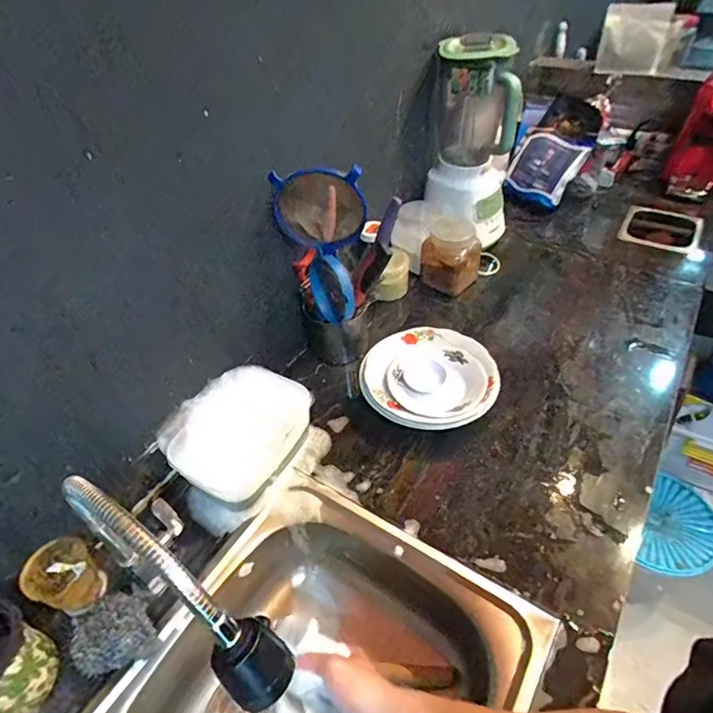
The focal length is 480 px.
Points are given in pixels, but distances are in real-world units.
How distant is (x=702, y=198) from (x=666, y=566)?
902 mm

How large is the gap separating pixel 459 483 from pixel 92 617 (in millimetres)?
484

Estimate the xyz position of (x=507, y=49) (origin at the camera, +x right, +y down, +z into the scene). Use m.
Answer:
(0.261, -0.533, 0.836)

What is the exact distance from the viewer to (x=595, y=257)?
112.7 cm

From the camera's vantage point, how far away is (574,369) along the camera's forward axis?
0.841m

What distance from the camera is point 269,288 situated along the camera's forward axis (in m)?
0.785

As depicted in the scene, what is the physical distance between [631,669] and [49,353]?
1516mm

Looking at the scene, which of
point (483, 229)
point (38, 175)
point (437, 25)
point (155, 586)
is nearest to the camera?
point (38, 175)

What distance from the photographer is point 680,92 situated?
50.40 inches

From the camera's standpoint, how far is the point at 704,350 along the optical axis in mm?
1474

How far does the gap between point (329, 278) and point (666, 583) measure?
1313mm

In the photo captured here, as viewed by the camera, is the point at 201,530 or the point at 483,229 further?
the point at 483,229

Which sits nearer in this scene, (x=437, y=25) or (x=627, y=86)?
(x=437, y=25)

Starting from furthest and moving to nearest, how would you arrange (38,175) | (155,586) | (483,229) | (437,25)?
(483,229) > (437,25) > (155,586) > (38,175)

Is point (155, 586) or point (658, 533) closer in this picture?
point (155, 586)

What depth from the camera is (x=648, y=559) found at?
3.896 ft

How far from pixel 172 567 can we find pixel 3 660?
343 millimetres

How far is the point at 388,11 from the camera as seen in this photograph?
2.514ft

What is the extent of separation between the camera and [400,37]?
2.634 feet

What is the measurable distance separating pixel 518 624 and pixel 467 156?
32.39 inches

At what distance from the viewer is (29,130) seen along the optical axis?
43.3 centimetres

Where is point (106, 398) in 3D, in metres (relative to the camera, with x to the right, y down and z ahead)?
(-0.305, 0.052, 0.588)

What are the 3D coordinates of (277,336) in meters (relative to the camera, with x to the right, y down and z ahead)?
(-0.134, -0.034, 0.816)
